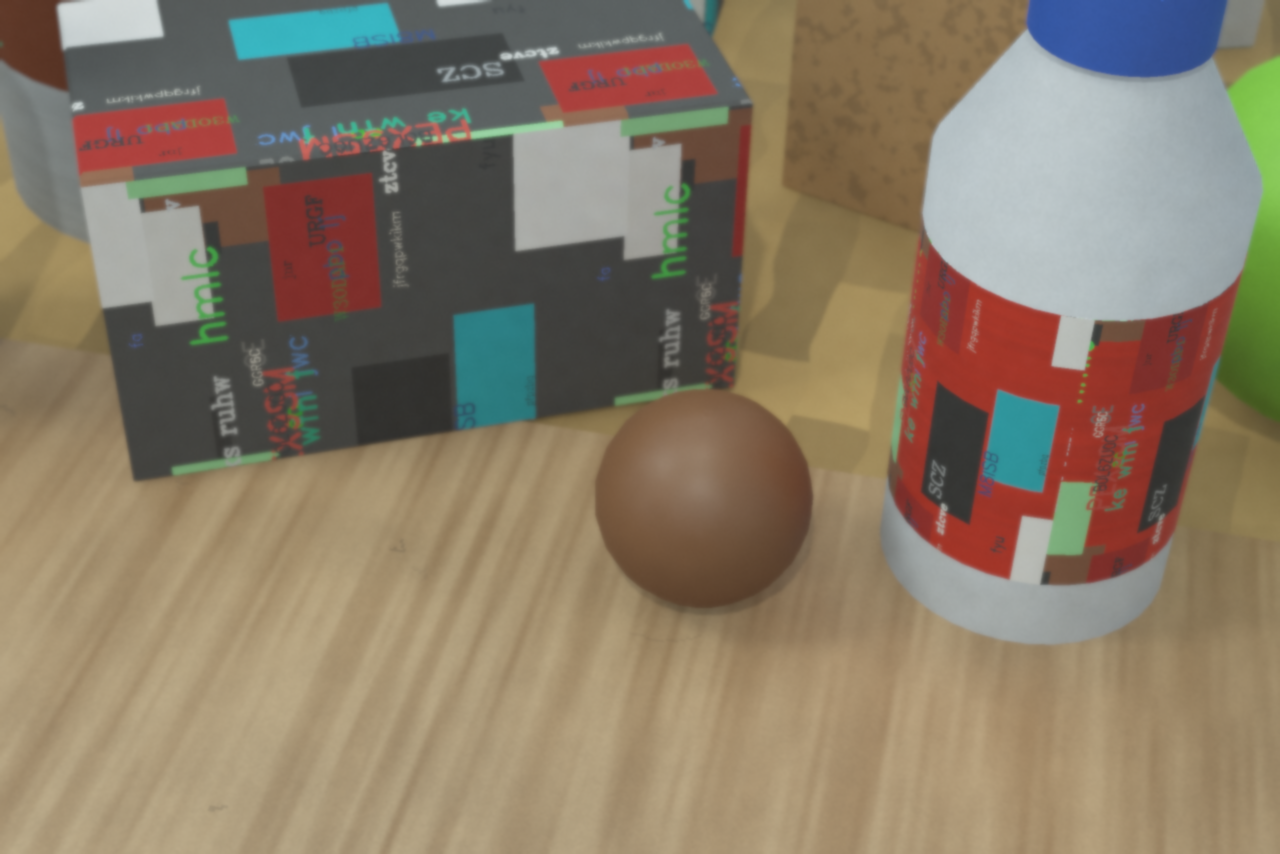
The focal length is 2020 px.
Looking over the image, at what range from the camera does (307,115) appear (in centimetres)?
37.2

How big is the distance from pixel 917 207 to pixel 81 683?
221 millimetres

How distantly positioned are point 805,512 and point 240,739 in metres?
0.106

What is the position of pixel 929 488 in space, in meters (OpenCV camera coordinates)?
(0.052, 0.011, 0.361)

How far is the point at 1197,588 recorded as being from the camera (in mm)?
382

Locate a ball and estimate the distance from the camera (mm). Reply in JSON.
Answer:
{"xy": [703, 498], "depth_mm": 348}

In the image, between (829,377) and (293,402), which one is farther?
(829,377)

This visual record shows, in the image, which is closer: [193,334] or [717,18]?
[193,334]

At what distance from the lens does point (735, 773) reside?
34.4 cm

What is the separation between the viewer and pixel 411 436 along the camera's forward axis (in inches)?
16.09

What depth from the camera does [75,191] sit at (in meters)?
0.455

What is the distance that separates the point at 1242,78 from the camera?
0.407 metres

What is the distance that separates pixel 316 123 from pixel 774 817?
0.491 ft

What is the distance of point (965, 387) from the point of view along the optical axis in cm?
34.2

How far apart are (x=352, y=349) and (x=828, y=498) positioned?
3.85 inches

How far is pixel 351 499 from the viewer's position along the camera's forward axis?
1.297 feet

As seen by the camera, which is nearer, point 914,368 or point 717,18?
point 914,368

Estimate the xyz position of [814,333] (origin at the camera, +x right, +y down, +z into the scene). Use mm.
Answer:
(38, -21, 443)
